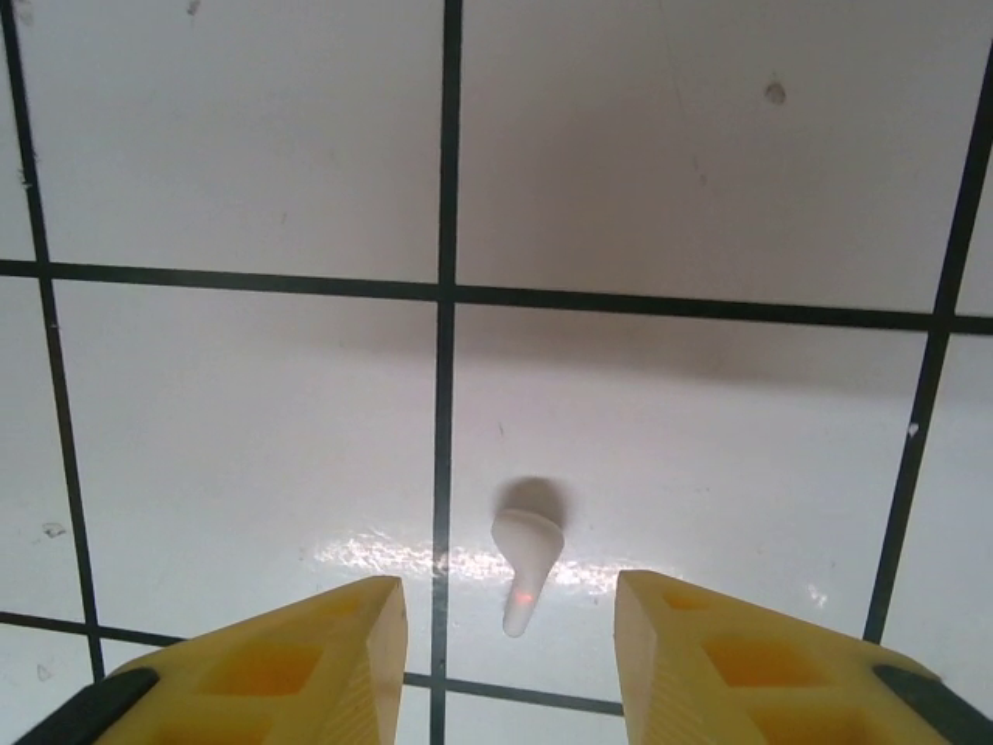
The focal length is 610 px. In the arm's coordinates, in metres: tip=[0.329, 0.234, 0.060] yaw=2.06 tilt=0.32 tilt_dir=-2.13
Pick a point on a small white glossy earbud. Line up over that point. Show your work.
Small white glossy earbud: at (529, 539)
Where the gripper would land: (541, 489)
Gap right in the picture ≈ -0.003 m
Gap up in the picture ≈ -0.013 m
Picture right, in the arm's axes = (cos(yaw), sin(yaw)) = (cos(2.06), sin(2.06)) = (-0.470, 0.883)
Picture up, in the arm's axes = (-sin(yaw), cos(yaw)) = (-0.883, -0.470)
Move = gap right × picture right + gap up × picture up = -0.003 × (-0.470, 0.883) + (-0.013) × (-0.883, -0.470) = (0.013, 0.003) m
New position = tip + move = (0.329, 0.234) + (0.013, 0.003) = (0.342, 0.237) m
Length of the move = √(0.013² + 0.003²) = 0.013 m
Lined up before the move (within 0.02 m)? 0.013 < 0.02, so yes
